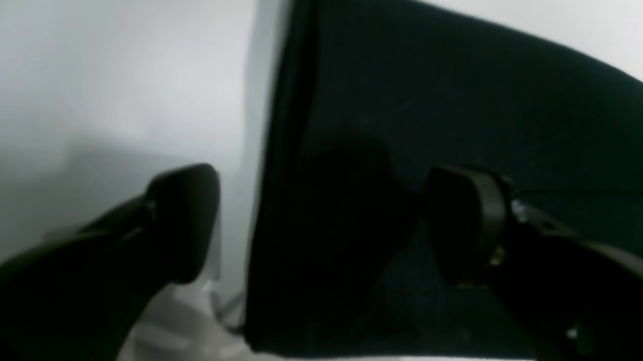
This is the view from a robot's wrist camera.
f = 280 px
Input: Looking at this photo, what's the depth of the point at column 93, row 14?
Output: Maybe 10.8 centimetres.
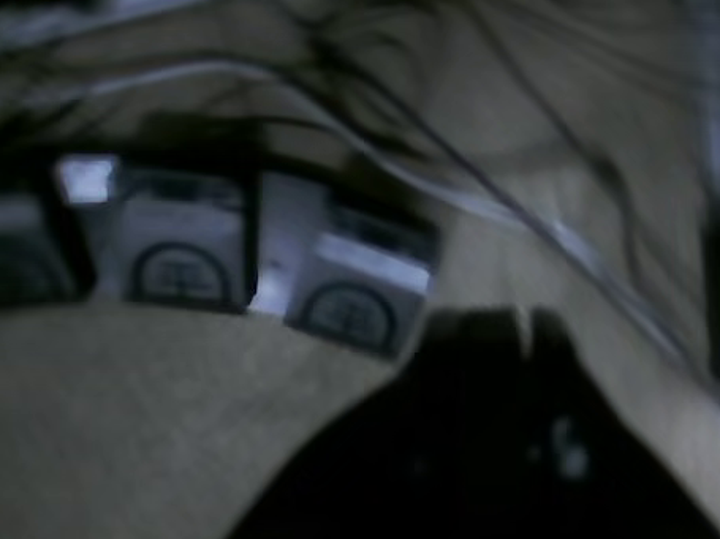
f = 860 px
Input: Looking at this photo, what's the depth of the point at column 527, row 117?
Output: Maybe 28.7 centimetres.
